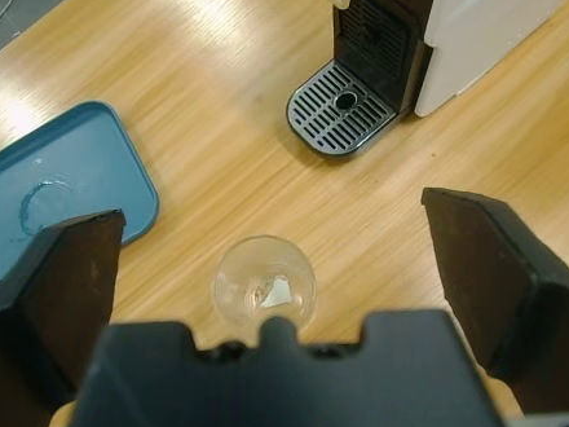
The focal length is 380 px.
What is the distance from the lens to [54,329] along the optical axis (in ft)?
0.262

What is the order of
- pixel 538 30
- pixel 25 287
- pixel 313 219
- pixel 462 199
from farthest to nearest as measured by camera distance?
pixel 538 30 → pixel 313 219 → pixel 462 199 → pixel 25 287

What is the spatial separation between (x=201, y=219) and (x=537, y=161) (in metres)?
0.305

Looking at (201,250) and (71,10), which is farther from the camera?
(71,10)

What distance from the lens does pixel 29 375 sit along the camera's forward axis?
0.249 feet

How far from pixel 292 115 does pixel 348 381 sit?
33.0 cm

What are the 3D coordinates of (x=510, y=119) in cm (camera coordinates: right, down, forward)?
(20.3, -8.4, 35.7)

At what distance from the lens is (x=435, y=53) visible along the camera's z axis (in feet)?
0.920

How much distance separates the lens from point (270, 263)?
1.118 ft

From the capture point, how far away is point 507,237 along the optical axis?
3.28 inches

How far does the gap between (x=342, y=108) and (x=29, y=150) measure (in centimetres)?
33.6

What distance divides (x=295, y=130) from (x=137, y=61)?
0.215 m

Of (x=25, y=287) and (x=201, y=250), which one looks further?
(x=201, y=250)

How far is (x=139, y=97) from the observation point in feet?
1.381

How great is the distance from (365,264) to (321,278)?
0.131ft

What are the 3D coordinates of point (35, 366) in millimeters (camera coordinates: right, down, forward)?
(-52, 32, 76)

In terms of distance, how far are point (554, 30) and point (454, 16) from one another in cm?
20.5

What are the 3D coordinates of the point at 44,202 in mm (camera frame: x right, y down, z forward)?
(-249, -11, 393)

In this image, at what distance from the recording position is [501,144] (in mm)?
351

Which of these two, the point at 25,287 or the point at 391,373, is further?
the point at 25,287

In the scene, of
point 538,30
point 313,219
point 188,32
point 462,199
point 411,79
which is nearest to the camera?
point 462,199

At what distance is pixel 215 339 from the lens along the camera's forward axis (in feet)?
1.077

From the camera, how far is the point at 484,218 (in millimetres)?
90
